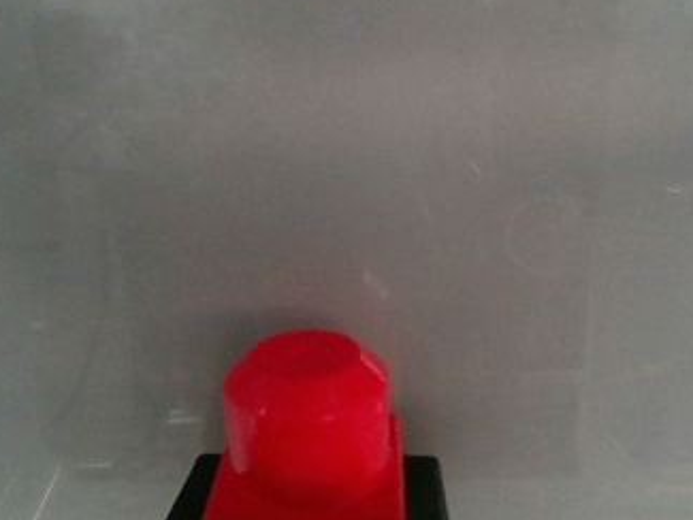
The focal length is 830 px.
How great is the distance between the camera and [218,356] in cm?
15.1

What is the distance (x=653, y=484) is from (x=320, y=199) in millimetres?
84

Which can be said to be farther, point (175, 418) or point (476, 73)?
point (175, 418)

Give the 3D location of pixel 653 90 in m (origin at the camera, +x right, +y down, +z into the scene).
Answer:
(0.049, -0.027, 0.129)

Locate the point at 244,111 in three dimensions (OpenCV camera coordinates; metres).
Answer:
(-0.017, -0.024, 0.134)

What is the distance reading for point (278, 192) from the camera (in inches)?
5.45

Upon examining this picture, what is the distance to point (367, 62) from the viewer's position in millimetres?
129

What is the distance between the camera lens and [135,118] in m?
0.14

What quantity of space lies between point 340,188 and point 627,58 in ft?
0.17

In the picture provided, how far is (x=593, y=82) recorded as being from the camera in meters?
0.13

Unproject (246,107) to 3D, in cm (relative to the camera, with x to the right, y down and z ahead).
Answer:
(-1.6, -2.5, 13.3)

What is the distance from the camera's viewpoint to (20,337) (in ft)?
0.50

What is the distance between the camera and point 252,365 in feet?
0.45

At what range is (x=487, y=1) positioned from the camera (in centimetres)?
12.5

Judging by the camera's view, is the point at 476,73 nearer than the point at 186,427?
Yes

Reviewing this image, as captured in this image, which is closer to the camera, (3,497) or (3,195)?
(3,195)

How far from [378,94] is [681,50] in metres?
0.05

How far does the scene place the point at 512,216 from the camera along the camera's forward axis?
138 mm

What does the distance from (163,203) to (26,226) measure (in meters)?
0.03

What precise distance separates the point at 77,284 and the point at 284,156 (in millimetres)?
44

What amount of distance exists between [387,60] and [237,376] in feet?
0.18
